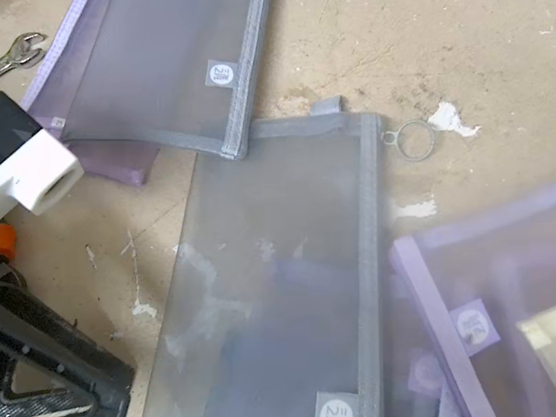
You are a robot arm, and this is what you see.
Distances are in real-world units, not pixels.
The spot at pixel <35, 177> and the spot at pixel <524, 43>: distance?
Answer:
0.294 metres
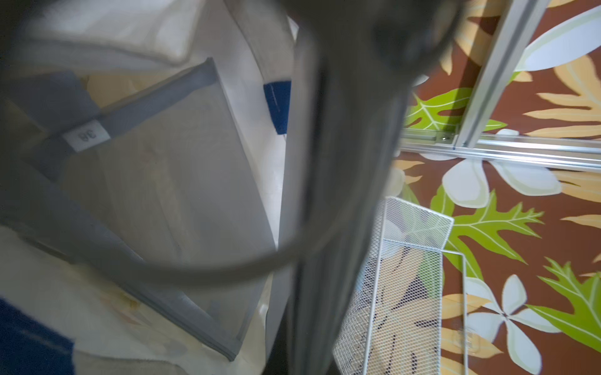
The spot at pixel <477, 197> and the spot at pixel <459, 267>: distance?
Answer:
0.123 metres
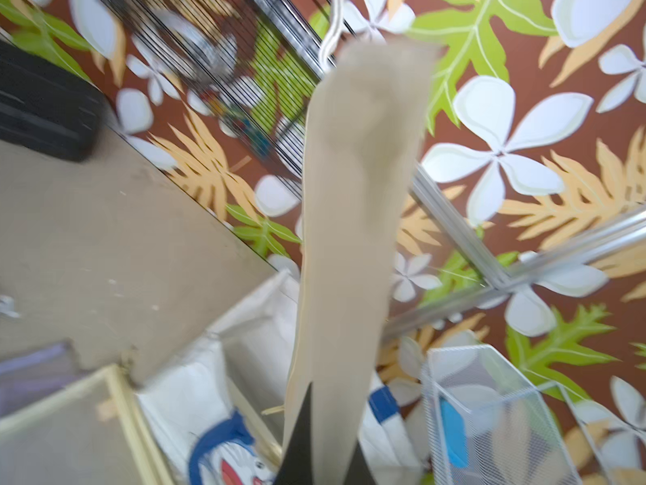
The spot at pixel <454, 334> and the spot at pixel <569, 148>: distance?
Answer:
0.368 metres
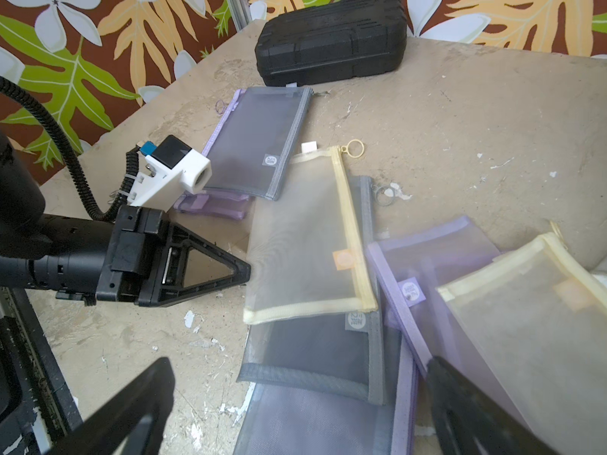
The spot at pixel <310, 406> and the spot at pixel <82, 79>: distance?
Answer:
0.666 metres
